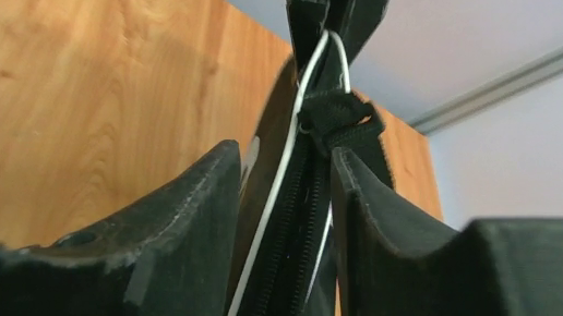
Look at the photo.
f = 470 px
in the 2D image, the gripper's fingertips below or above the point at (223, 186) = above
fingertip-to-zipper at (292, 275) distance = 5.3 cm
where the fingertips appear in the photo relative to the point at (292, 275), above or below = above
